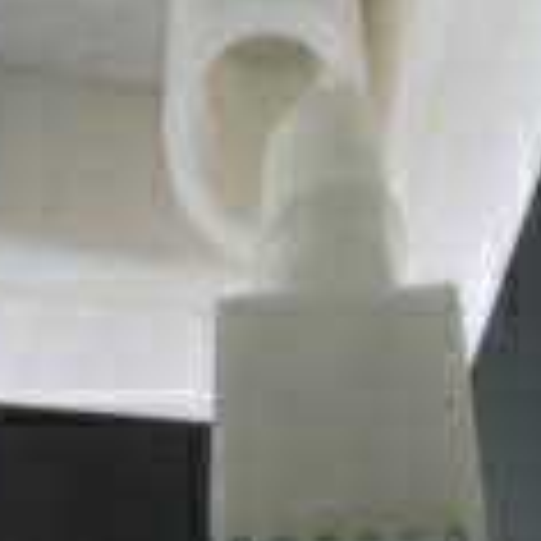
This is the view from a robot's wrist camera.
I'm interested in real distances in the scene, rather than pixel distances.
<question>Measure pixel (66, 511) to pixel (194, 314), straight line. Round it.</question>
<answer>About 11 cm apart.</answer>
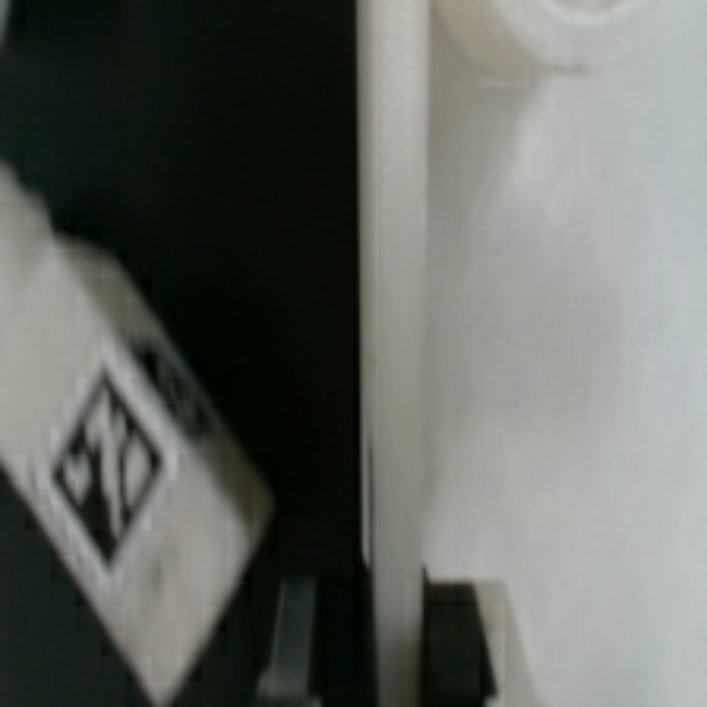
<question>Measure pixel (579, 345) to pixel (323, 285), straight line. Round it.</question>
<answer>About 7 cm apart.</answer>
